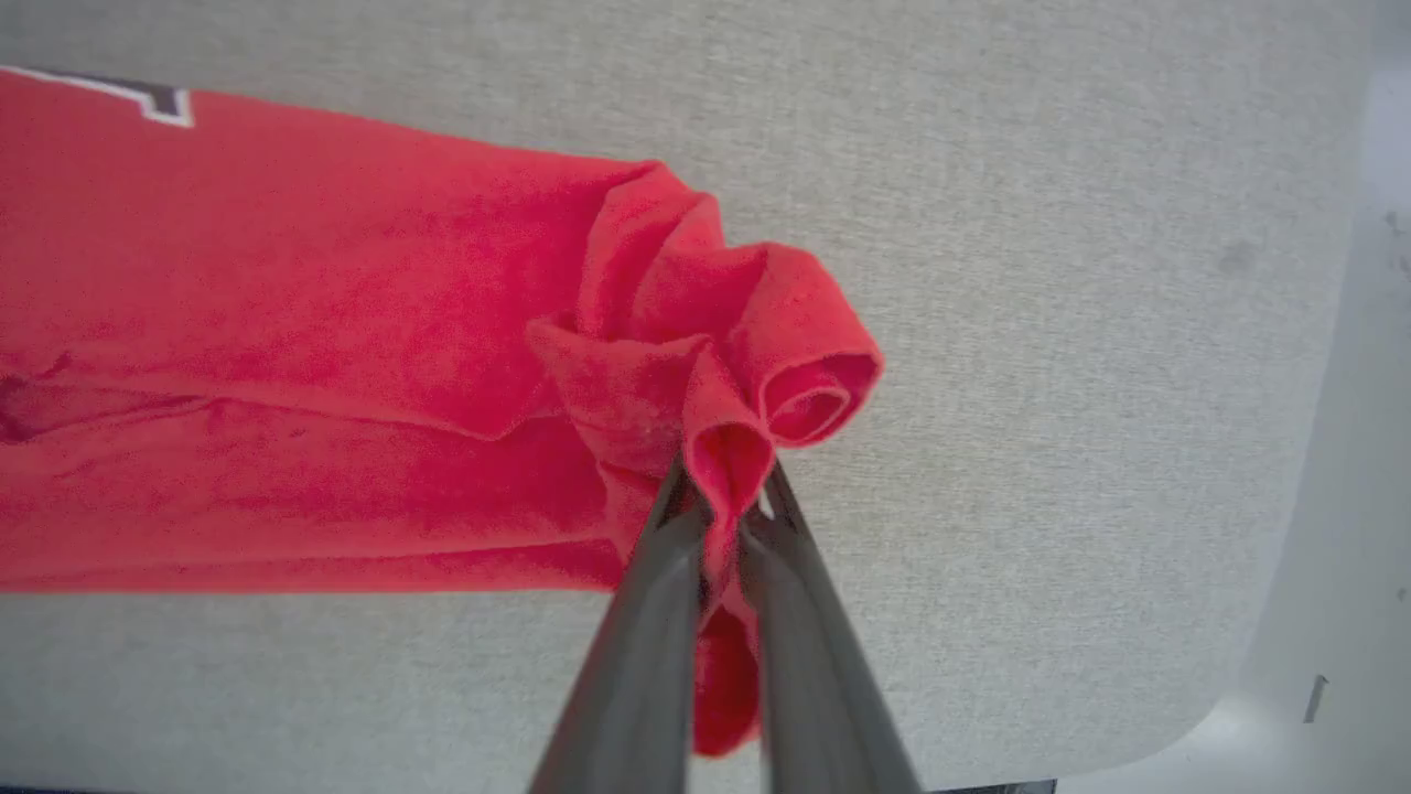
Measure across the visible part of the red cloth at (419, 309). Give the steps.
Actual span ≈ 12.8 cm
Edges: (354, 590), (459, 139)
Apparent span = √((459 - 354)² + (590 - 139)²) = 463 px
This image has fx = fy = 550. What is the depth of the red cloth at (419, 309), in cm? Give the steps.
Depth = focal length · actual span / apparent span = 550 · 12.8 / 463 = 15.2 cm
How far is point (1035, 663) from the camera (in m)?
0.206
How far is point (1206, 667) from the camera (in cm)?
22.1
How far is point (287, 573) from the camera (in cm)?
15.0
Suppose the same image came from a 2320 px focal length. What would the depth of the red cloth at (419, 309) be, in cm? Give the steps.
Depth = focal length · actual span / apparent span = 2320 · 12.8 / 463 = 64.1 cm
